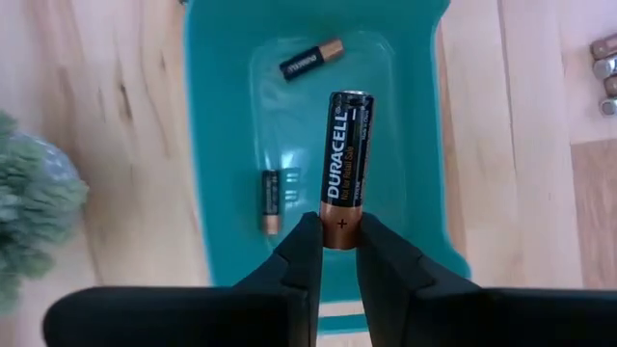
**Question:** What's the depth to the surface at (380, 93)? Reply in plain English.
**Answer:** I'd estimate 240 mm.

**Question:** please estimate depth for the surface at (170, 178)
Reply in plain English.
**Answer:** Depth: 252 mm.

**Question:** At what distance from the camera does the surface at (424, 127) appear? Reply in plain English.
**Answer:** Maybe 208 mm.

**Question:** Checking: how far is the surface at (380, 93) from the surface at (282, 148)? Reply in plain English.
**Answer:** About 86 mm.

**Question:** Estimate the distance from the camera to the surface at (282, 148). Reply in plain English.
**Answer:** Its depth is about 245 mm.

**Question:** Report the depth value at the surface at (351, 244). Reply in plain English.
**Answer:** I'd estimate 99 mm.

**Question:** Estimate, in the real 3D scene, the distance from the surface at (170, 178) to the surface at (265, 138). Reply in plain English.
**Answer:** Close to 85 mm.

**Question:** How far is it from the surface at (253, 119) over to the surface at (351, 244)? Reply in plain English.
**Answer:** I get 167 mm.

